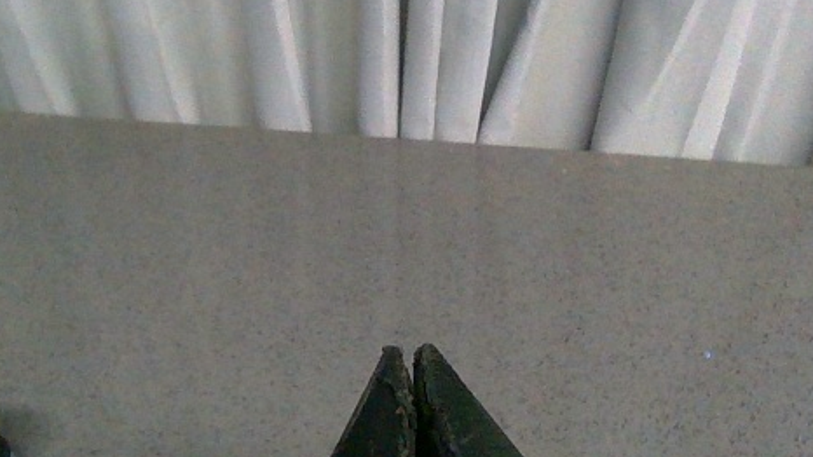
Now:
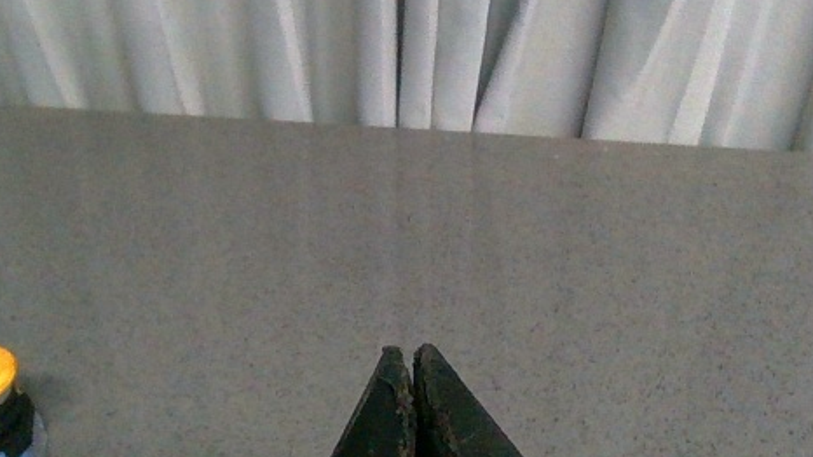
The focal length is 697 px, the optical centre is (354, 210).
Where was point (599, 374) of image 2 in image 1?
[613, 411]
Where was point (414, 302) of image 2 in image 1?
[416, 329]
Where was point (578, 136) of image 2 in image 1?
[587, 149]
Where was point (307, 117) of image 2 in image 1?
[306, 127]
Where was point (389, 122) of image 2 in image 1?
[391, 133]
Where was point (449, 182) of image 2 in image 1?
[453, 197]
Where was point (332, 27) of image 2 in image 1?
[331, 33]
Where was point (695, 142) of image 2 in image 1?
[709, 156]
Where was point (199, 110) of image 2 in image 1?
[194, 118]
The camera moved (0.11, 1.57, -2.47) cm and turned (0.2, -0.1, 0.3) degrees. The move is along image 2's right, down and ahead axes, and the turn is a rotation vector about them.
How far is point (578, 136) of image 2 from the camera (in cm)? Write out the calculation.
Match in image 1: (587, 149)
Lens distortion: small
Without the rotation = (587, 149) rotated by (-0.2, 0.1, -0.3) degrees = (588, 150)
Disparity in y = 150 - 136 = 14 px
Pixels from centre = 150 - 210 = -60 px
Depth = (focal length * move down - pixels from centre * move ahead) / disparity = (697 * 1.57 - (-60) * (-2.47)) / 14 = (1094.29 - 148.2) / 14 = 946.09 / 14 = 67.6 cm
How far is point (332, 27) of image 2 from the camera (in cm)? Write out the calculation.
Match in image 1: (331, 33)
Lens distortion: small
Without the rotation = (331, 33) rotated by (-0.2, 0.1, -0.3) degrees = (331, 36)
Disparity in y = 36 - 27 = 9 px, too small to triangulate
Estimated depth: about 65.6 cm
